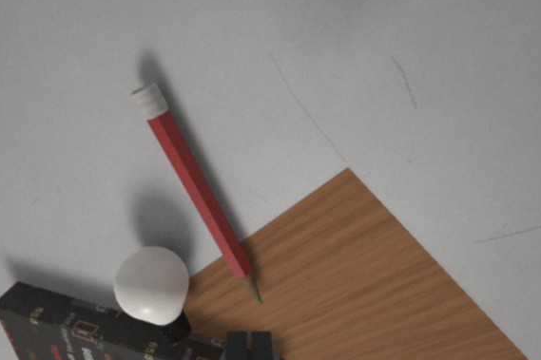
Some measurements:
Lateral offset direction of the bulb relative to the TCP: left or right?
left
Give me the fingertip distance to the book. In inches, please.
7.1
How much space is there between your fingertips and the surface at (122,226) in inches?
4.7
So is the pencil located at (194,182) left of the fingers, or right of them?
left
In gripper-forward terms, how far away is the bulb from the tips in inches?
2.3
